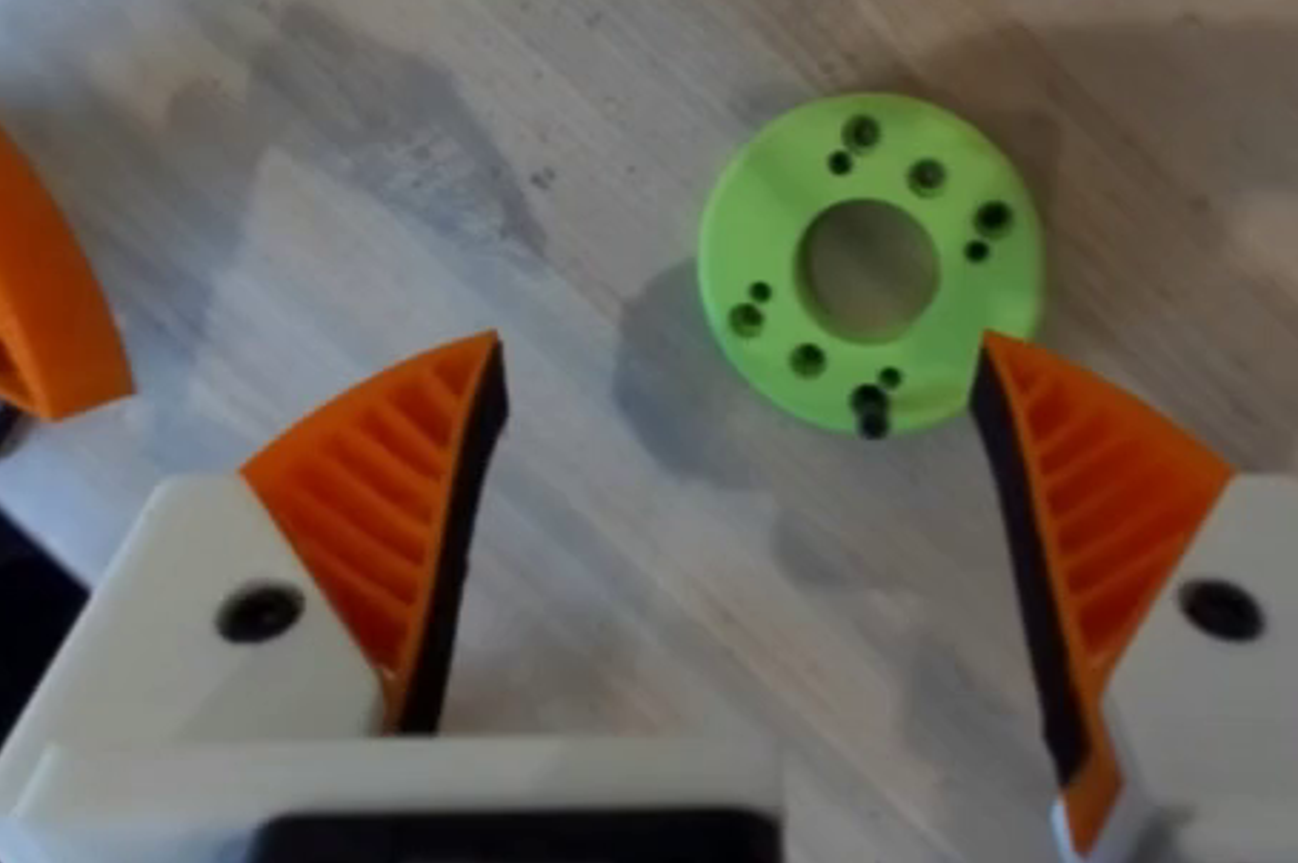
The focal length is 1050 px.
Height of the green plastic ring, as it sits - 20 millimeters
